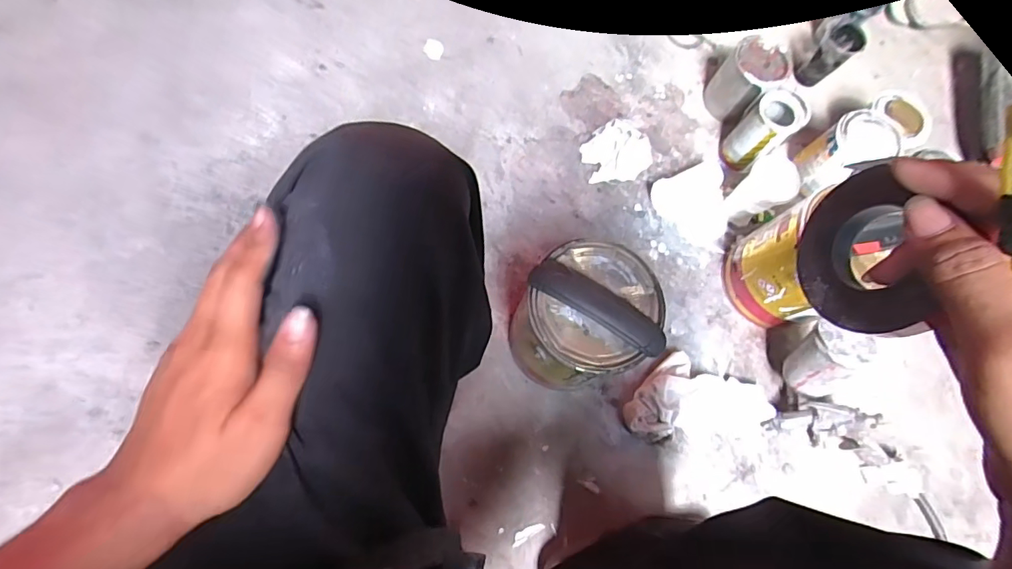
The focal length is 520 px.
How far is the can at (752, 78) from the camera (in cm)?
91.1
